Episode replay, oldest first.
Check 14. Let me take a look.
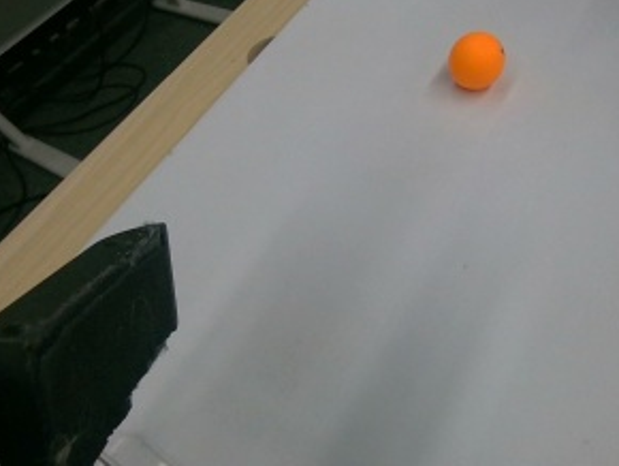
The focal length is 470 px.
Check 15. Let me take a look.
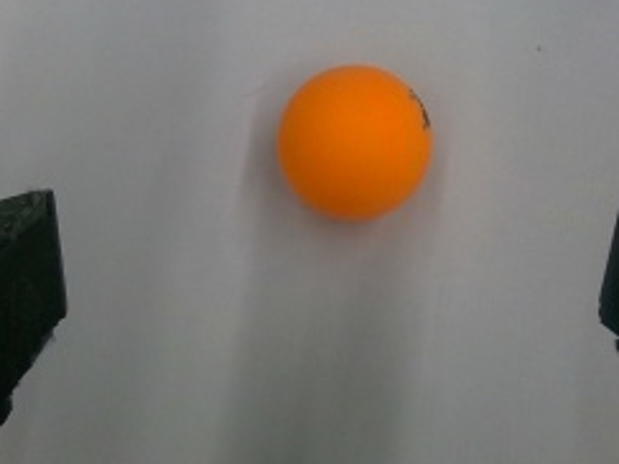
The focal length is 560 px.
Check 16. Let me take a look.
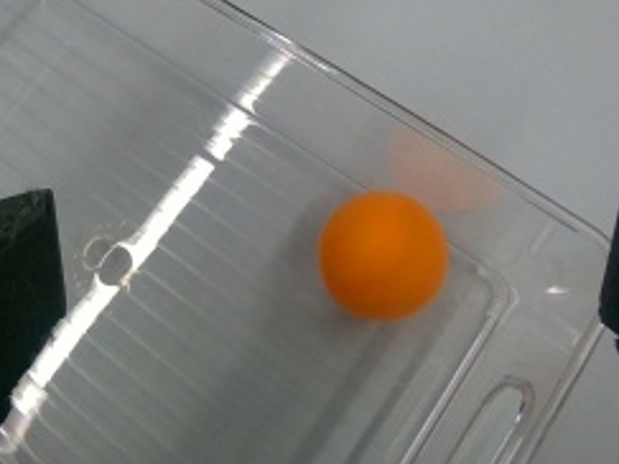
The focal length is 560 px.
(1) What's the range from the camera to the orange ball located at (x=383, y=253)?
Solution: From where the picture was taken, the orange ball located at (x=383, y=253) is about 16.0 centimetres away.
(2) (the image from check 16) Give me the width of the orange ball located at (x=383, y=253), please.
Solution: Measured across, the orange ball located at (x=383, y=253) comes to 3.9 centimetres.
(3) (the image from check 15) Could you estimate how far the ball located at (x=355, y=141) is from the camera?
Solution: From where the picture was taken, the ball located at (x=355, y=141) is about 13.3 centimetres away.
